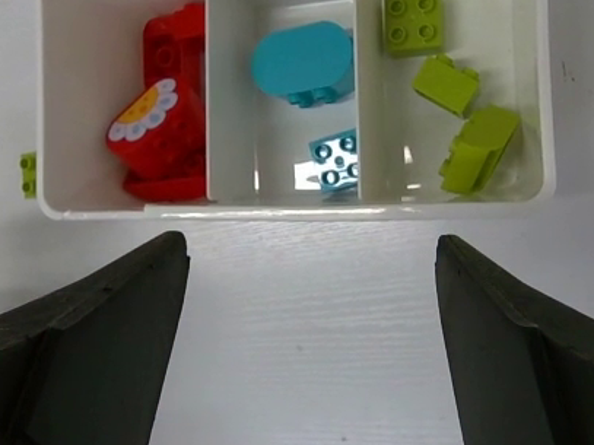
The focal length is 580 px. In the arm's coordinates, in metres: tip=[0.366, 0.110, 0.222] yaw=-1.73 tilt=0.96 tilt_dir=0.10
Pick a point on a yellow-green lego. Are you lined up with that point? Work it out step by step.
Yellow-green lego: pixel (445, 83)
Spot straight below the gripper: (440, 221)
Gap right in the picture ≈ 0.010 m
Gap up in the picture ≈ 0.074 m
Picture right, in the arm's axes = (cos(yaw), sin(yaw)) = (cos(-1.73), sin(-1.73)) = (-0.159, -0.987)
Picture up, in the arm's axes = (-sin(yaw), cos(yaw)) = (0.987, -0.159)
Move = gap right · picture right + gap up · picture up = 0.010 · (-0.159, -0.987) + 0.074 · (0.987, -0.159) = (0.071, -0.022) m
Target = tip + move = (0.366, 0.110) + (0.071, -0.022) = (0.437, 0.088) m
Length of the move = √(0.071² + (-0.022)²) = 0.074 m
Lined up (within 0.02 m)? 0.074 ≥ 0.02, so no
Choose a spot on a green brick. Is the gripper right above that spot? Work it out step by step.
Green brick: pixel (482, 142)
Spot straight below the gripper: (440, 221)
Gap right in the picture ≈ 0.030 m
Gap up in the picture ≈ 0.041 m
Picture right, in the arm's axes = (cos(yaw), sin(yaw)) = (cos(-1.73), sin(-1.73)) = (-0.159, -0.987)
Picture up, in the arm's axes = (-sin(yaw), cos(yaw)) = (0.987, -0.159)
Move = gap right · picture right + gap up · picture up = 0.030 · (-0.159, -0.987) + 0.041 · (0.987, -0.159) = (0.036, -0.036) m
Target = tip + move = (0.366, 0.110) + (0.036, -0.036) = (0.402, 0.074) m
Length of the move = √(0.036² + (-0.036)²) = 0.051 m
Lined up (within 0.02 m)? 0.051 ≥ 0.02, so no
